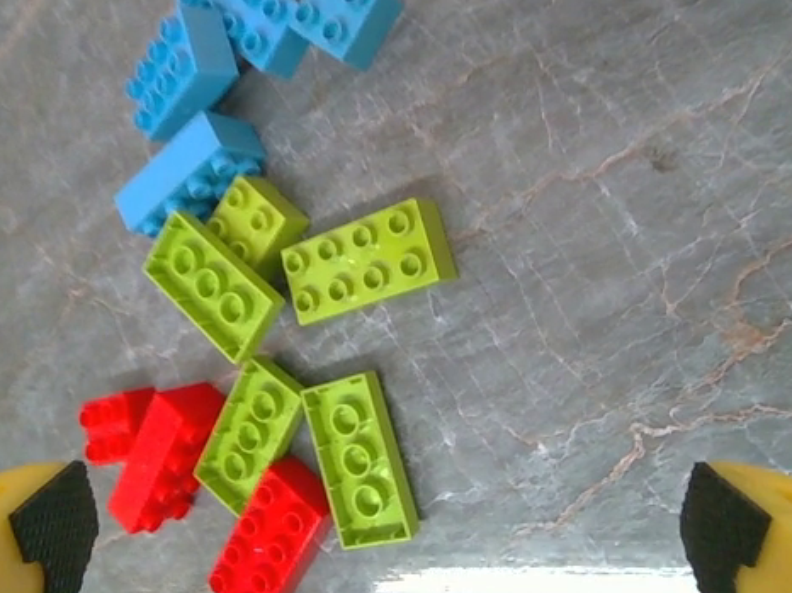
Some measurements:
Prompt: Which piece, left or right, would the lime green lego at [198, 272] land in if the picture were sliced top to bottom at a point between the lime green lego at [198, 272] and the lime brick at [361, 461]? Answer in JSON.
Response: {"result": "left"}

Prompt: Along the image's horizontal, which way should someone push the lime brick at [361, 461] to move it toward the blue brick at [216, 146], right or left? Answer in JSON.
Response: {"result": "left"}

Prompt: Suppose the robot wants the lime green lego at [198, 272] dead centre in its view. Should it rotate the camera left or right? Answer in JSON.
Response: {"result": "left"}

